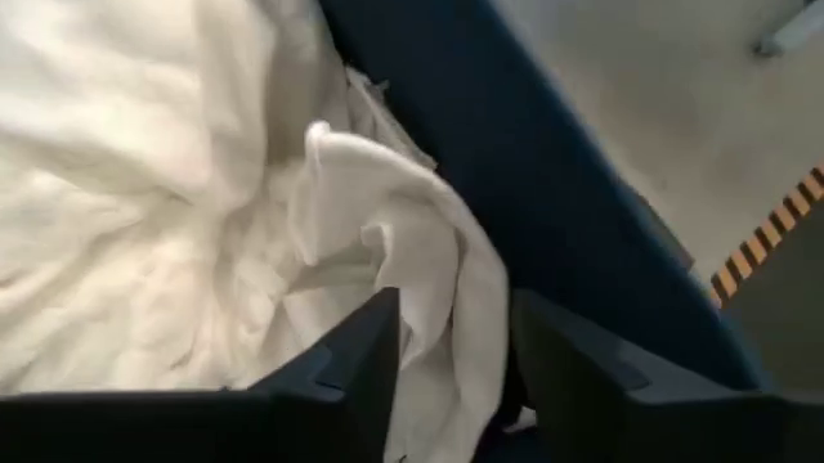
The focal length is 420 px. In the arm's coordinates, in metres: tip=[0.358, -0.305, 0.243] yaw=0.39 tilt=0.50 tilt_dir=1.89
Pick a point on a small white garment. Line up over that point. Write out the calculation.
Small white garment: at (210, 224)
Spot straight below the gripper: (446, 301)
Error right in the picture ≈ -0.089 m
Error up in the picture ≈ 0.029 m
Picture right, in the arm's axes = (cos(yaw), sin(yaw)) = (cos(0.39), sin(0.39)) = (0.925, 0.380)
Picture up, in the arm's axes = (-sin(yaw), cos(yaw)) = (-0.380, 0.925)
Move = error right · picture right + error up · picture up = -0.089 · (0.925, 0.380) + 0.029 · (-0.380, 0.925) = (-0.093, -0.007) m
Target = tip + move = (0.358, -0.305) + (-0.093, -0.007) = (0.265, -0.312) m
Distance to move = √((-0.093)² + (-0.007)²) = 0.093 m
Lined up before the move (within 0.02 m)? 0.093 ≥ 0.02, so no
